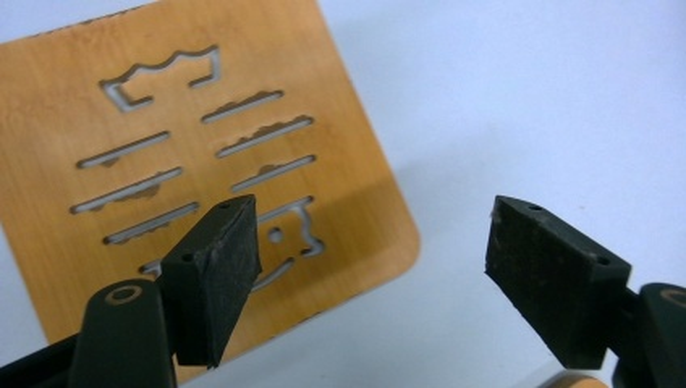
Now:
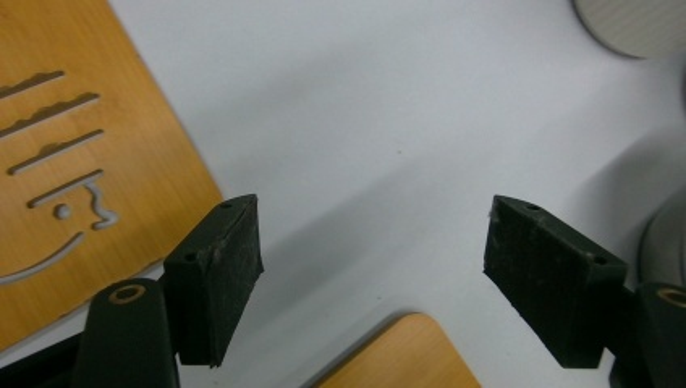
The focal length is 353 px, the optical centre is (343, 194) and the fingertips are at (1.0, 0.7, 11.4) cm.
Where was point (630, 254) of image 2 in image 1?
out of view
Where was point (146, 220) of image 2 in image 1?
[350, 253]
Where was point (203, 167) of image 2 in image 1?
[403, 206]
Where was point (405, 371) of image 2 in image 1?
out of view
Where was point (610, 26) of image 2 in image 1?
out of view
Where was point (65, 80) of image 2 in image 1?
[284, 100]
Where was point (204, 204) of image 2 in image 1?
[403, 243]
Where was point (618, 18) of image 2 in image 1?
out of view
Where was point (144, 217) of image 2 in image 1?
[349, 249]
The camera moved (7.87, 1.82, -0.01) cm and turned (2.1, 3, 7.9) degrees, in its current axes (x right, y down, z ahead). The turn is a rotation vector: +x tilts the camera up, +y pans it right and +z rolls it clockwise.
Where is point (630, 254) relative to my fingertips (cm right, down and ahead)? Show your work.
In image 1: out of view, so can't triangulate
Depth by eye ≈ 19.4 cm
Right of the camera ≈ 16.0 cm
Down from the camera ≈ 3.3 cm
From the fingertips = (right, down, depth) − fingertips = (16.0, 3.3, 19.4) − (1.0, 0.7, 11.4) = (15.0, 2.6, 8.0) cm
Between the fingers? no
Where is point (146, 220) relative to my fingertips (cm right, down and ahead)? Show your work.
In image 1: (350, 253)
Lens distortion: small
Without the rotation = (350, 253) rotated by (-2.1, -3, -7.9) degrees = (341, 266)
Parallax in x = 341 − 146 = 195 px
Pixels from centre = 341 − 343 = -2 px
Depth = (focal length × move right − pixels from centre × move ahead) / parallax = (353 × 7.87 − (-2) × (-0.01)) / 195 = (2778.11 − 0.02) / 195 = 2778.09 / 195 = 14.2 cm
Right of the camera = (x − centre x) × depth / focal length = (146 − 343) × 14.2 / 353 = -7.9 cm
Down from the camera = (y − centre y) × depth / focal length = (220 − 194) × 14.2 / 353 = 1.0 cm
From the fingertips = (right, down, depth) − fingertips = (-7.9, 1.0, 14.2) − (1.0, 0.7, 11.4) = (-8.9, 0.3, 2.8) cm
Between the fingers? no
